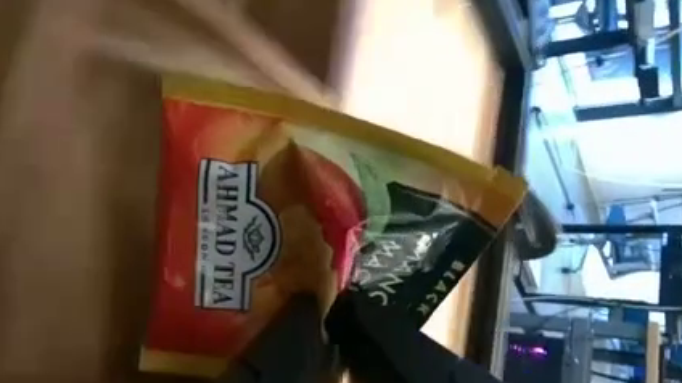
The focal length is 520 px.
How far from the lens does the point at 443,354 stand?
2.99 inches

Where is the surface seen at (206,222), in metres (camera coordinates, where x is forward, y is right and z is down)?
(0.106, -0.028, 0.007)

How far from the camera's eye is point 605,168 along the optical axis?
4.56m

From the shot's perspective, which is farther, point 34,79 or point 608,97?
point 608,97

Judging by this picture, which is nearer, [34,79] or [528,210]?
[34,79]

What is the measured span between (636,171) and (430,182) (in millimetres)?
4945

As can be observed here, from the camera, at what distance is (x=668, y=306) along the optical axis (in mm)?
2774

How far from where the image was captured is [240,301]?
0.10 metres

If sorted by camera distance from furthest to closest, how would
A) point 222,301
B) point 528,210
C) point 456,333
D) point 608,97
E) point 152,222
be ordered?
point 608,97
point 528,210
point 456,333
point 152,222
point 222,301

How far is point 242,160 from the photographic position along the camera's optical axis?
0.11m

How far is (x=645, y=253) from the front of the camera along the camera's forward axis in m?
3.37

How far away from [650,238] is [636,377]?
950 millimetres

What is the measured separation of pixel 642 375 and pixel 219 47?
291.4 centimetres

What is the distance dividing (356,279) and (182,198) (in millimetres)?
40

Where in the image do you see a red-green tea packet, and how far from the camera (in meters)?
(246, 238), 0.107 meters

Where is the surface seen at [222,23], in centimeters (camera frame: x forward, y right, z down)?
(16.1, -3.7, -5.2)

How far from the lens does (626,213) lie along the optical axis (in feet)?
13.26

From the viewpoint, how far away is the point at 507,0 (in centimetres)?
39.1
